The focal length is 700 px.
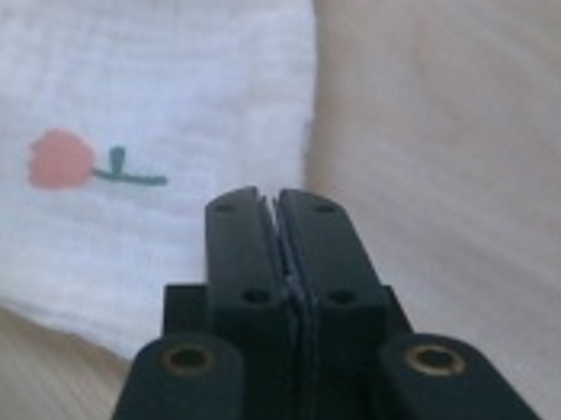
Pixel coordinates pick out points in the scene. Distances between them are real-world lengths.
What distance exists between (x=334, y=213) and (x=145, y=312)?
0.03 meters

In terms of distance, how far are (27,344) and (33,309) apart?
0.03 meters

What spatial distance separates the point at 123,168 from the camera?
0.11 m

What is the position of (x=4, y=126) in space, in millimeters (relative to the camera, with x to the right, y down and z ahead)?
(-49, -15, 120)

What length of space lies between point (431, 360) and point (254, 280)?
0.065 feet

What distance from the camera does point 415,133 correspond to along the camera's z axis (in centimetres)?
14.1

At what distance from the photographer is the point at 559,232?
0.417 feet

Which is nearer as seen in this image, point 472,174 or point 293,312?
point 293,312

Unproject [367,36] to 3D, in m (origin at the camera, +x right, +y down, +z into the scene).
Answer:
(0.018, -0.038, 0.154)

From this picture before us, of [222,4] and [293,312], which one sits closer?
[293,312]

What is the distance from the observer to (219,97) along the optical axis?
0.12 m

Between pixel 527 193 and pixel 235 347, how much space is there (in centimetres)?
7.8

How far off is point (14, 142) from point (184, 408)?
0.246 ft

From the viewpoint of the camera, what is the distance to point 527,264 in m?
0.12

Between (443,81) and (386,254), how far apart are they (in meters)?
0.04

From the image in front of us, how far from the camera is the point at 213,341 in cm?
7.0

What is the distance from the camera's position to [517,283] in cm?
12.4

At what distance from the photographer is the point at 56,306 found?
10.3 centimetres

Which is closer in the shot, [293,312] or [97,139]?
[293,312]

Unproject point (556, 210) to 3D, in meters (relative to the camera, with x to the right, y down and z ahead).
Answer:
(0.048, 0.000, 0.129)

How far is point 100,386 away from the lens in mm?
118

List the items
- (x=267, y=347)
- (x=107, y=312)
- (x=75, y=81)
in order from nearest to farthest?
(x=267, y=347), (x=107, y=312), (x=75, y=81)

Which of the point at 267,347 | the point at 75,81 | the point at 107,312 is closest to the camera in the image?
the point at 267,347
